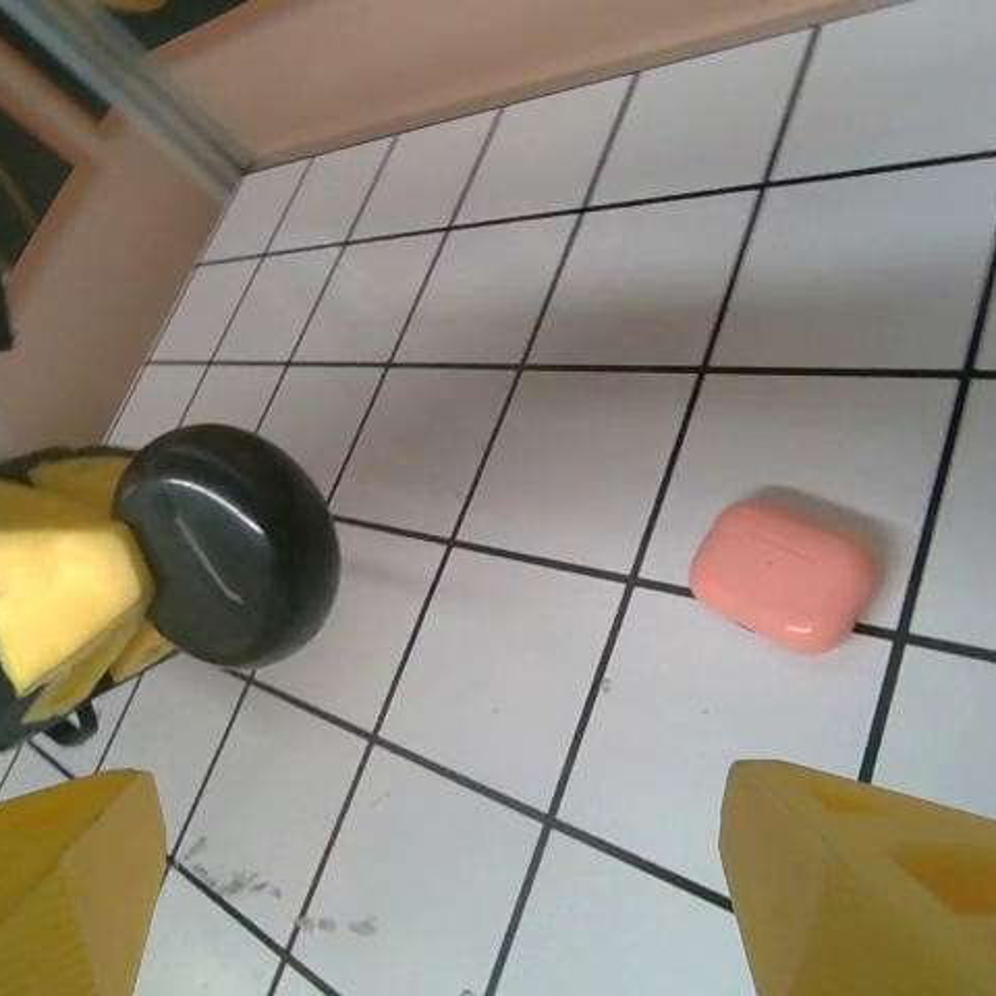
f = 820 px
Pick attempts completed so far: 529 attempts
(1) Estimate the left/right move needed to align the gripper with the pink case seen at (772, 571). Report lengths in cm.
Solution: right: 11.8 cm
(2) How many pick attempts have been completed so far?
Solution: 529 attempts
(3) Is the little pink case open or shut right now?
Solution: Shut
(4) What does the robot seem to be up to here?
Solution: Two yellow-fingered grippers seem to be handling small rounded cases over a tiled surface.
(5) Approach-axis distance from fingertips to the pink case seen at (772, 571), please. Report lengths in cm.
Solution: 17.4 cm
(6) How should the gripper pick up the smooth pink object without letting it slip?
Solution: Gently, gripping opposite sides
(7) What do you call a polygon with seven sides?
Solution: A heptagon
